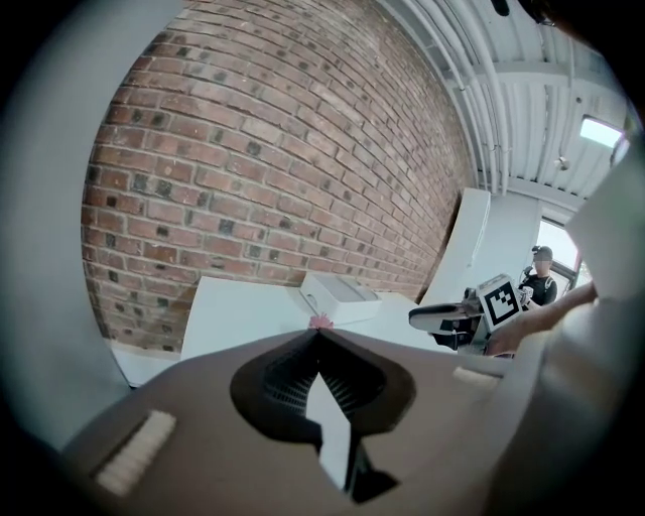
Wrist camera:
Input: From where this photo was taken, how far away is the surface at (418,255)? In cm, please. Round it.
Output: That's 107 cm.
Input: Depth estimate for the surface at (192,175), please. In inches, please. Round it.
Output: Close to 12 in.
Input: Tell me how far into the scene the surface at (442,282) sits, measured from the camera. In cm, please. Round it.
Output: 121 cm or so.
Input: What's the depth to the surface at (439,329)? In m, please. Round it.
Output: Estimated at 0.20 m.
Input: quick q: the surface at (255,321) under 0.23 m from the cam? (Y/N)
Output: N
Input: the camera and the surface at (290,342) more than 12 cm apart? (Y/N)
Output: N
